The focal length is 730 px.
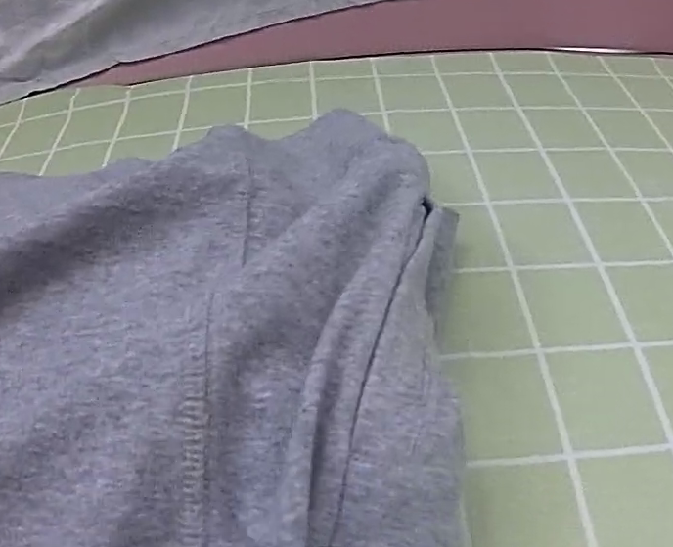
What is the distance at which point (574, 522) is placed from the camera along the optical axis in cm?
20.3

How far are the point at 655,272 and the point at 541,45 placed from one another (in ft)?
0.77

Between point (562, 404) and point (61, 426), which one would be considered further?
point (562, 404)

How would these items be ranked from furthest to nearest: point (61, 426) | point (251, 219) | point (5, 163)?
point (5, 163)
point (251, 219)
point (61, 426)

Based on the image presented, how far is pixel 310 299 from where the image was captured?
0.17 meters

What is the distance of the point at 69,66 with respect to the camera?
45.5cm

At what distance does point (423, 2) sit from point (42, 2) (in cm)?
24.9

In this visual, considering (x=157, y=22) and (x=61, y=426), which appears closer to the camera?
(x=61, y=426)

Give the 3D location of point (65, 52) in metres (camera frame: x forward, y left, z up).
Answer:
(0.450, 0.177, 0.153)

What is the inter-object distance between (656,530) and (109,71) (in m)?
0.42

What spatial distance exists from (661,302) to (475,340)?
0.08 m

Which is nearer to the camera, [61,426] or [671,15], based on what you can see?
[61,426]

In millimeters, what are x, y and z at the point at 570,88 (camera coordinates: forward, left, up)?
(419, -142, 115)

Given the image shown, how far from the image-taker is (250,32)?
17.99 inches

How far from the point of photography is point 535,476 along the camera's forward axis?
0.711 ft

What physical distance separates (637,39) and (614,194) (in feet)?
0.65

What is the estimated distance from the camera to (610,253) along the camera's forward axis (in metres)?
0.30

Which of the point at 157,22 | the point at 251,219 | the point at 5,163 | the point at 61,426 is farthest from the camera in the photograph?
the point at 157,22

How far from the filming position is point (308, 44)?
0.46 m

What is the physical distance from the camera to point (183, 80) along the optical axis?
1.471ft

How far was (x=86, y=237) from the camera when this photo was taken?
0.639 ft

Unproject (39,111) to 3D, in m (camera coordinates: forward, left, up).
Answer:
(0.441, 0.190, 0.111)

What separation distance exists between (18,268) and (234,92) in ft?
0.89
